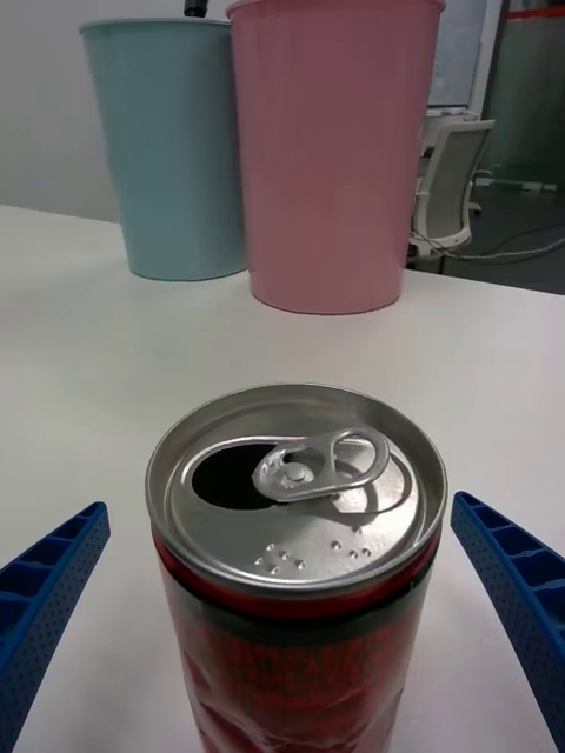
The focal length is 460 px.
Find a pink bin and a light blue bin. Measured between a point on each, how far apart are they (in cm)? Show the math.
Pink bin: at (330, 121), depth ≈ 32.0 cm
Light blue bin: at (167, 108), depth ≈ 39.9 cm
Gap in the image plane ≈ 14.4 cm
Depth gap = 39.9 - 32.0 = 7.9 cm
Straight-line distance = √(gap in the image plane² + depth gap²) = √(14.4² + 7.9²) = 16.4 cm
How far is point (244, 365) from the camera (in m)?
0.326
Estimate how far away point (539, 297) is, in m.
0.431
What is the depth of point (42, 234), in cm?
67.9
